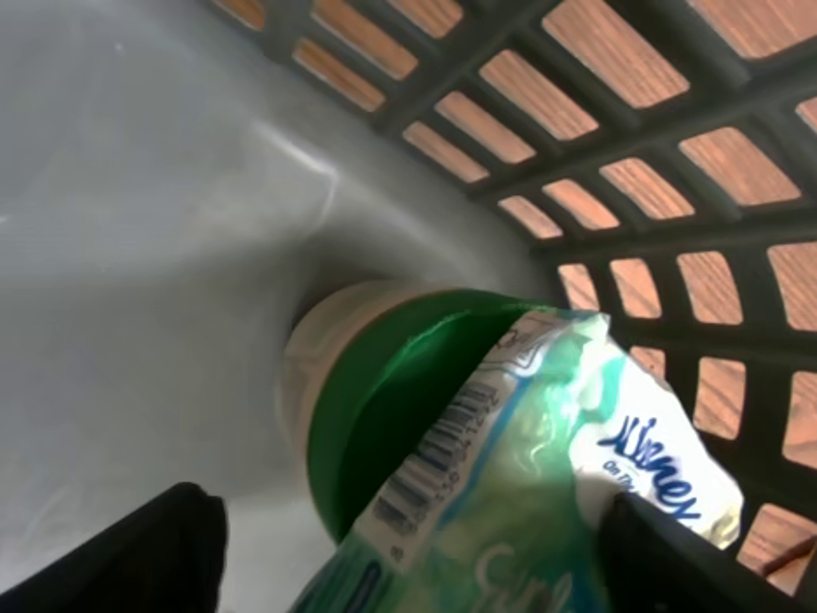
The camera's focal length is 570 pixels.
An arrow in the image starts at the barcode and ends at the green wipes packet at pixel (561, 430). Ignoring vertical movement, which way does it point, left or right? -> right
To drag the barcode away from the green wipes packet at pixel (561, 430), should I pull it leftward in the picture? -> yes
